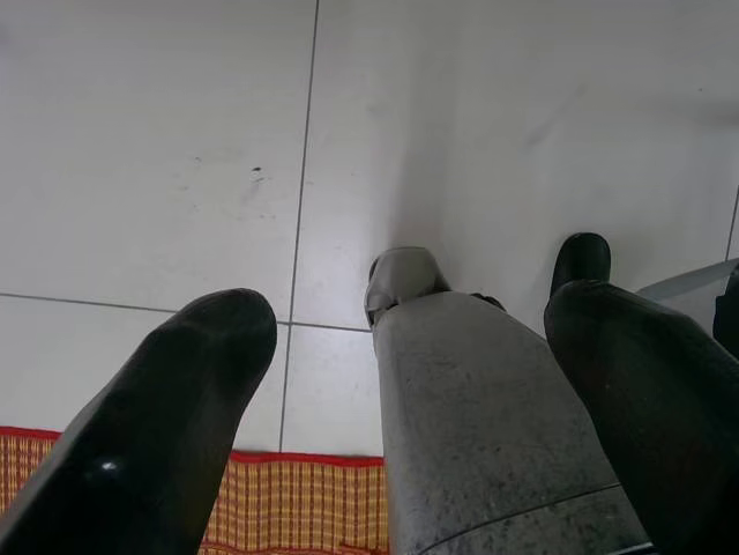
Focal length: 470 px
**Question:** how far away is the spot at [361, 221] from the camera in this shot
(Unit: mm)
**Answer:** About 629 mm from the camera.

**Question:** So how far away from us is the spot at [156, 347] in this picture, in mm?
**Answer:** I'd estimate 71 mm.

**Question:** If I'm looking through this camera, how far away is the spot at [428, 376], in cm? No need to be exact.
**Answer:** Looks like 14 cm.

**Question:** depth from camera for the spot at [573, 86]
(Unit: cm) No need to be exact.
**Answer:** Around 60 cm.

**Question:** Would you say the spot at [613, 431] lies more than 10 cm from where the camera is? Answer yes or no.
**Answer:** No.

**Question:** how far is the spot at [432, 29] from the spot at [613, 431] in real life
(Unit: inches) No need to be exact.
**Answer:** Roughly 24 in.

